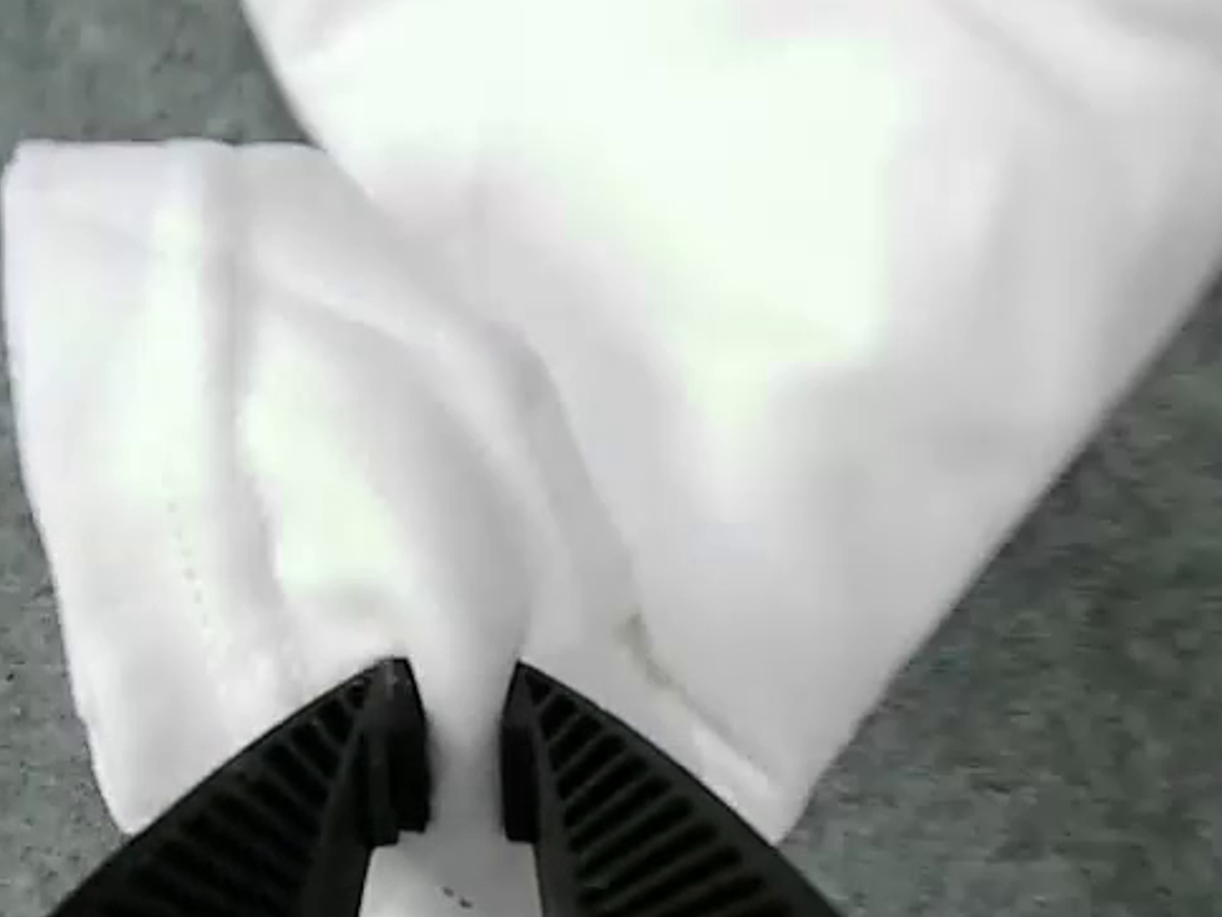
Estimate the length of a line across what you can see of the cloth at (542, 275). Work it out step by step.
Real span: about 12.2 cm
Edge pixels: (279, 71), (955, 596)
Apparent span = sqrt((955 - 279)^2 + (596 - 71)^2) = 856 px
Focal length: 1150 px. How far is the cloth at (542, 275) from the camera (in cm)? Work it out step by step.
Distance = focal length * real span / apparent span = 1150 * 12.2 / 856 = 16.4 cm
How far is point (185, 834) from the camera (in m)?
0.099
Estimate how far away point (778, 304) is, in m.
0.153
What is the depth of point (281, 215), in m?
0.159
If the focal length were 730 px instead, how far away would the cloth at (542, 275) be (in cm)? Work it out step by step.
Distance = focal length * real span / apparent span = 730 * 12.2 / 856 = 10.4 cm
